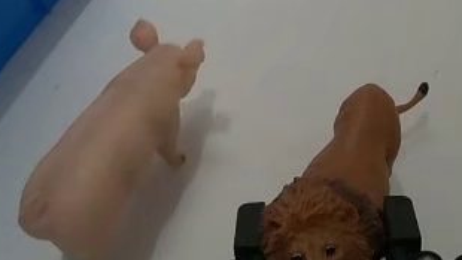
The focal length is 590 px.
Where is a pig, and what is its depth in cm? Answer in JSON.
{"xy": [78, 190], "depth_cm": 17.4}
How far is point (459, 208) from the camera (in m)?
0.226
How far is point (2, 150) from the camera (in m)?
0.237
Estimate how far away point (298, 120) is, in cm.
25.3
